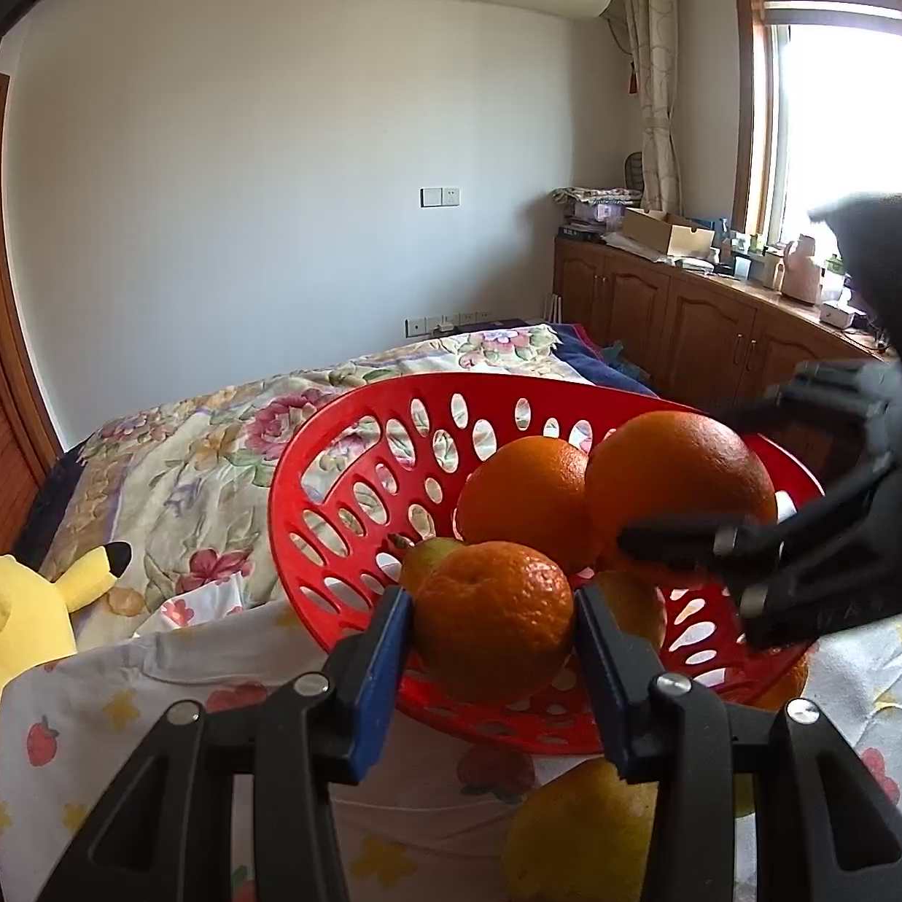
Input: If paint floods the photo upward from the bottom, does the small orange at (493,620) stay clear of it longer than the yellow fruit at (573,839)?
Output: Yes.
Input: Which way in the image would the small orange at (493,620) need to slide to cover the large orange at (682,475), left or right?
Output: Right.
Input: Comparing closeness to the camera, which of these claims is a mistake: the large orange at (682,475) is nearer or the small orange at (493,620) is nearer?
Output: The large orange is nearer.
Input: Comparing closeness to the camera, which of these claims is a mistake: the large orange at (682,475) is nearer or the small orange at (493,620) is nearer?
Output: The large orange is nearer.
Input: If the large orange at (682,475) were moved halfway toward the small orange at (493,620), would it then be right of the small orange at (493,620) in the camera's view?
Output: Yes.
